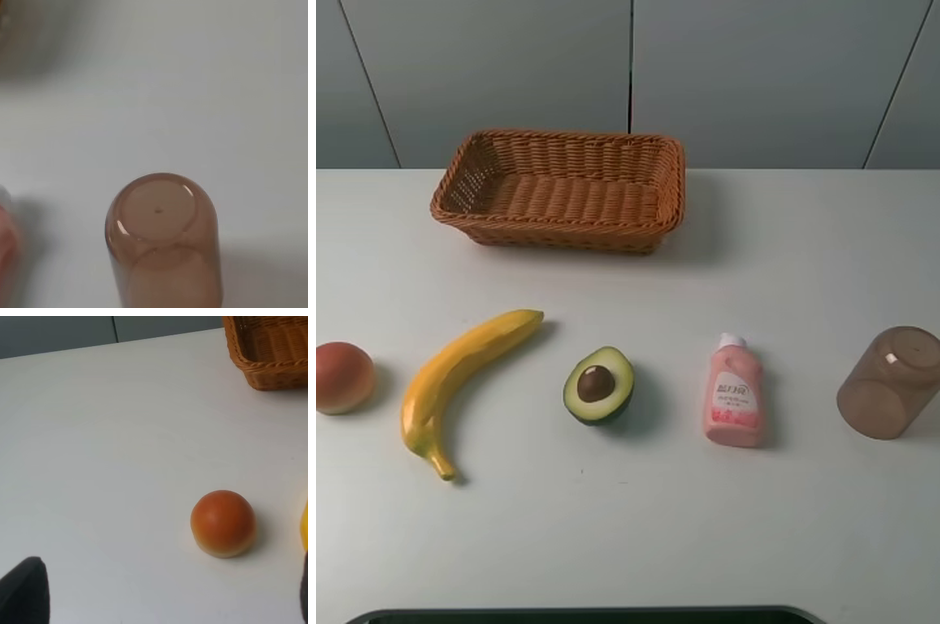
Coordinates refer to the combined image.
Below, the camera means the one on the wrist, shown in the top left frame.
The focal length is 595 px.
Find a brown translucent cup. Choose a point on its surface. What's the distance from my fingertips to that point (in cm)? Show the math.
Where the fingertips would meet: pixel (222, 277), depth ≈ 12.0 cm
Brown translucent cup: pixel (163, 254), depth ≈ 30.9 cm
Forward = object depth - fingertip depth = 30.9 - 12.0 = 18.9 cm
Right of the fingertips ≈ -2.3 cm
Down from the fingertips ≈ 3.7 cm
Total distance = sqrt(forward^2 + right^2 + down^2) = sqrt(18.9^2 + (-2.3)^2 + 3.7^2) = 19.4 cm
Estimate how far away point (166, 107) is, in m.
0.503
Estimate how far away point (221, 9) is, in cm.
59.1
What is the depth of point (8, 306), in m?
0.387
